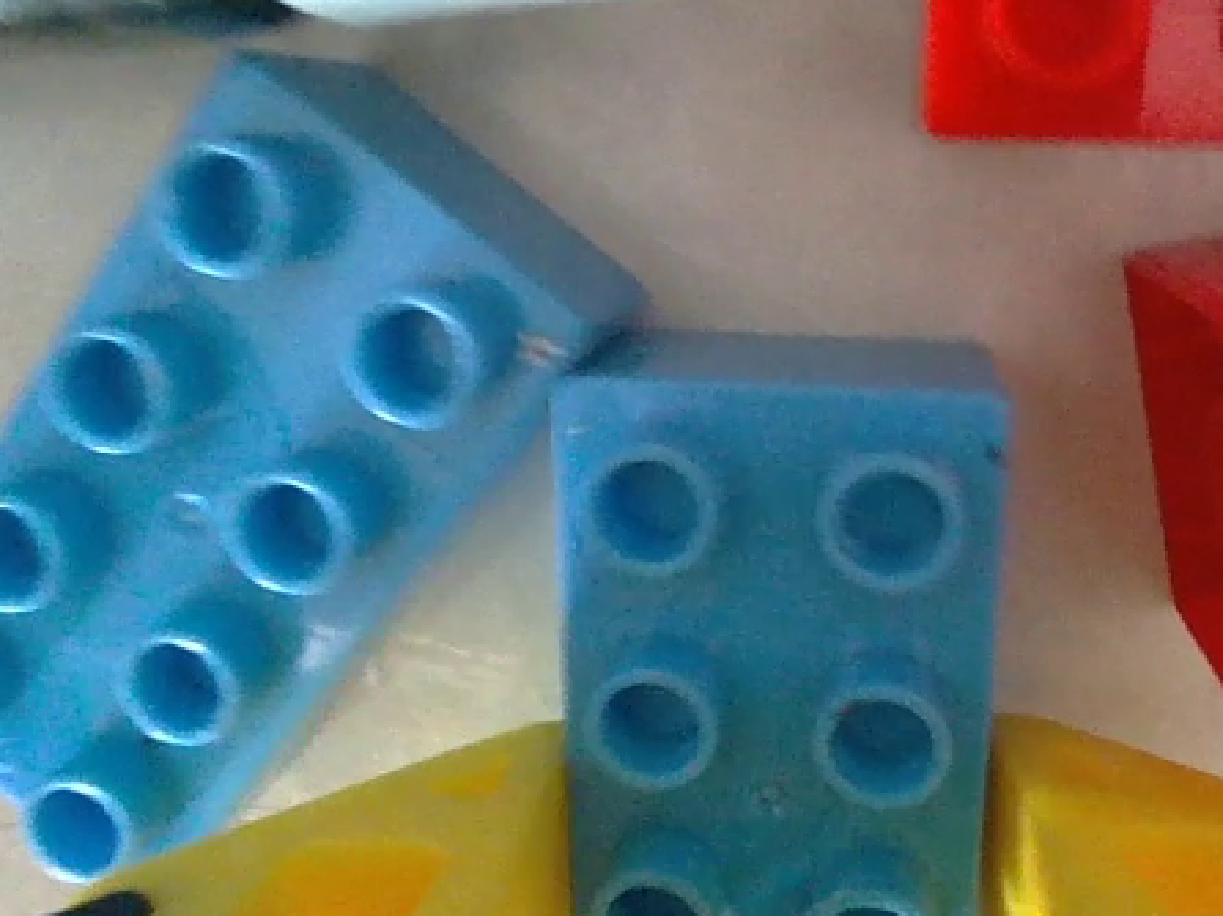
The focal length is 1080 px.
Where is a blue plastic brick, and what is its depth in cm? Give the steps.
Position in the image: (324, 330)
Opposite edges: (55, 344), (390, 610)
Size in the image = sqrt((390 - 55)^2 + (610 - 344)^2) = 428 px
Real size ≈ 3.0 cm
Distance from the camera = focal length * real size / size in the image = 1080 * 3.0 / 428 = 7.6 cm
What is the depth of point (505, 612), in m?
0.10
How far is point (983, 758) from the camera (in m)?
0.08
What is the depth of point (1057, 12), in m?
0.06
